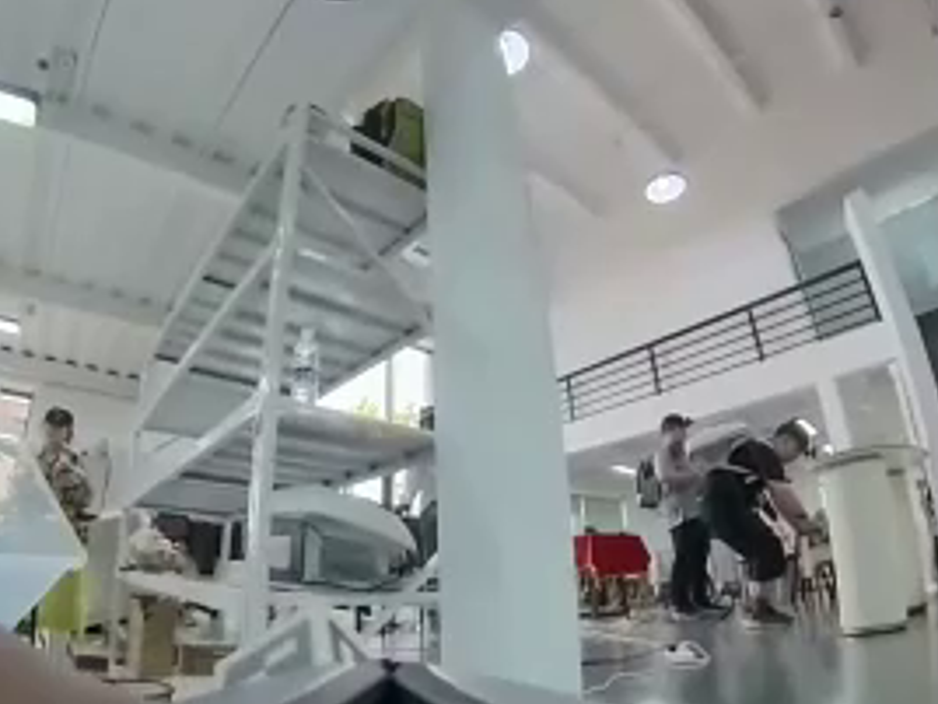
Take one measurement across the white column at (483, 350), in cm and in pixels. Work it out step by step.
Real span ≈ 30.9 cm
Endpoints: (433, 353), (552, 348)
Span in pixels = √((552 − 433)² + (353 − 348)²) = 119 px
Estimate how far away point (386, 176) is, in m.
1.652
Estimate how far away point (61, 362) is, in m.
5.355
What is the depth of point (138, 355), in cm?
529.0
